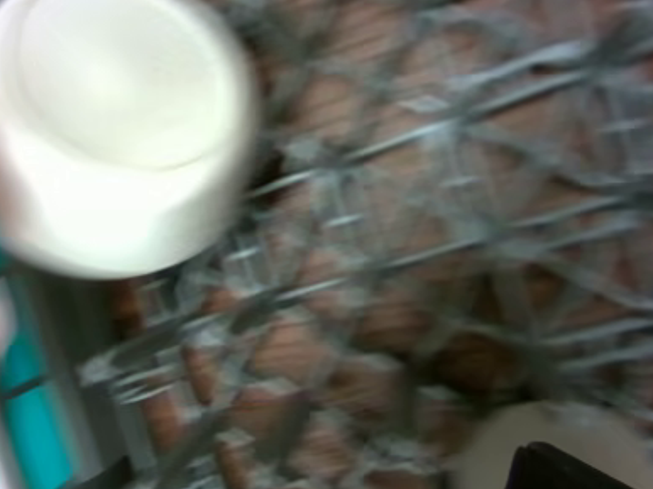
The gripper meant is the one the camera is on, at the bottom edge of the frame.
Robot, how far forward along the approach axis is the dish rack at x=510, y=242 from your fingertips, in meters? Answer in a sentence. The approach depth from the fingertips to the dish rack at x=510, y=242 is about 0.148 m.
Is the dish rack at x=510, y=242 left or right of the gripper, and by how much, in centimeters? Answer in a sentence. The lateral offset of the dish rack at x=510, y=242 from the gripper fingertips is 11.1 cm right.
